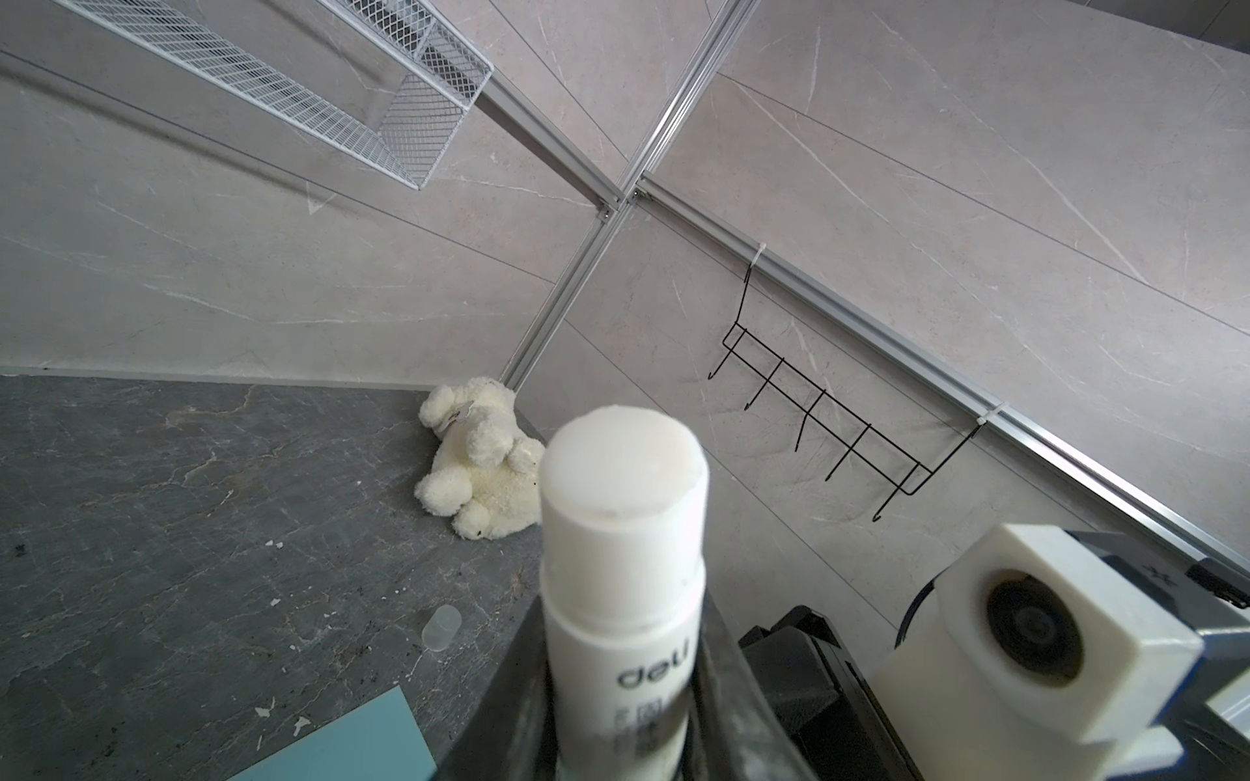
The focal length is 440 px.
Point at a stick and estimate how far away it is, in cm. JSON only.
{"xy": [623, 541], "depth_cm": 5.1}
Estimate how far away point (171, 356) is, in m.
0.453
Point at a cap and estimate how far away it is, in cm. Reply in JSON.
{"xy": [441, 626], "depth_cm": 38.2}
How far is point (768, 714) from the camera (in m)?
0.066
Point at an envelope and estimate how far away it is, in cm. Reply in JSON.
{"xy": [353, 743], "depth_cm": 29.9}
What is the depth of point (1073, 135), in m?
0.557
